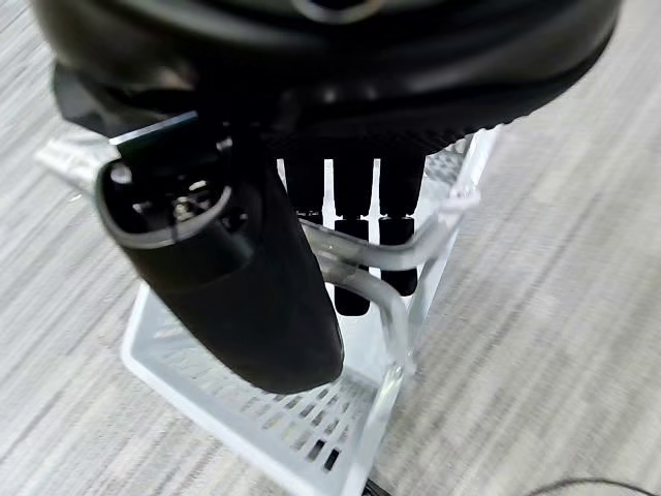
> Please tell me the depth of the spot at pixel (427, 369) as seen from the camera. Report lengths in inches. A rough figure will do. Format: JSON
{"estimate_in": 23}
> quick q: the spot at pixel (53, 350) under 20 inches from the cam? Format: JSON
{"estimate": false}
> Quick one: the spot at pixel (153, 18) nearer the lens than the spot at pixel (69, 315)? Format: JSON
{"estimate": true}
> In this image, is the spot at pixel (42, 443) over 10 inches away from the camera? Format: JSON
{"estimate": true}
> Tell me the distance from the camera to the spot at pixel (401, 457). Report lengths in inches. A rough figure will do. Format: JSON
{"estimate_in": 22}
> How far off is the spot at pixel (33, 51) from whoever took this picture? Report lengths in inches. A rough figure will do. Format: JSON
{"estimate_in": 37}
